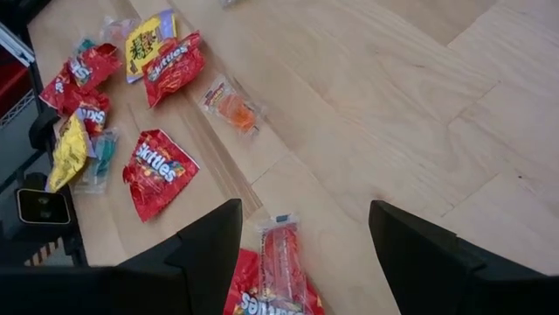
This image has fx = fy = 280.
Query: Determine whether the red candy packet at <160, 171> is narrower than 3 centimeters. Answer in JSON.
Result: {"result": false}
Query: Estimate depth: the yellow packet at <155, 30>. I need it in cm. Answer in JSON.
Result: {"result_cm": 33.8}
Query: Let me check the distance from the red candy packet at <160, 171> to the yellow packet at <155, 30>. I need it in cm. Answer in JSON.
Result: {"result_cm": 18.4}
